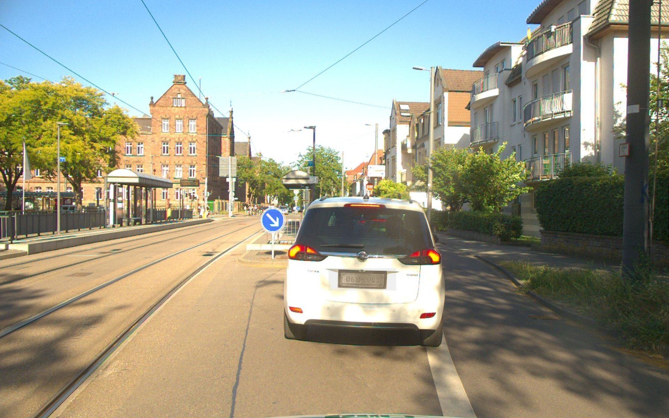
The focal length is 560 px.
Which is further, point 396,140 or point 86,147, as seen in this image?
point 396,140

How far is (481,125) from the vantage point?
3889 centimetres

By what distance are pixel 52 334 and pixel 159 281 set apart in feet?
15.5

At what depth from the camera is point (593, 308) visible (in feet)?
27.5

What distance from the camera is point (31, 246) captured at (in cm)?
1727

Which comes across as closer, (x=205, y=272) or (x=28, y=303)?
(x=28, y=303)

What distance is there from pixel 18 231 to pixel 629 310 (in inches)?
672

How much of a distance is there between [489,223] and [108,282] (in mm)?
17364

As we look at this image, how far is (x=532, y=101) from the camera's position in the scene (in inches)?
1191

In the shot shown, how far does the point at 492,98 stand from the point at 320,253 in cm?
3287

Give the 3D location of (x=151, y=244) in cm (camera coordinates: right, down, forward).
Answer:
(-759, 148, 2262)

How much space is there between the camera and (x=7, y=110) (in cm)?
5132

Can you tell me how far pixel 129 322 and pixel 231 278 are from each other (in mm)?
4608

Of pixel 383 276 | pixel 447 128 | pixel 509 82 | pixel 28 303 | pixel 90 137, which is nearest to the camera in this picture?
pixel 383 276

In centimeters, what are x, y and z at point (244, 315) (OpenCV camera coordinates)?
(-134, 147, 784)

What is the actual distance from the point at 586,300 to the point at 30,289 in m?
9.76

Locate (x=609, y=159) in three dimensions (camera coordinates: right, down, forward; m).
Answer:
(11.44, -1.89, 23.90)

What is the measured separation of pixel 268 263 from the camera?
14.5 m

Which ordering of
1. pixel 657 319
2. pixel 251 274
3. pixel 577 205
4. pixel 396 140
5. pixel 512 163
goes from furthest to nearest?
pixel 396 140 > pixel 512 163 > pixel 577 205 > pixel 251 274 > pixel 657 319

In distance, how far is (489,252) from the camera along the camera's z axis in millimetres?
19612

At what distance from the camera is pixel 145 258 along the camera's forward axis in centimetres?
1625

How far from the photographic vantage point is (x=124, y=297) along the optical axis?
9.41m

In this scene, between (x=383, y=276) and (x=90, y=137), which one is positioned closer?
(x=383, y=276)
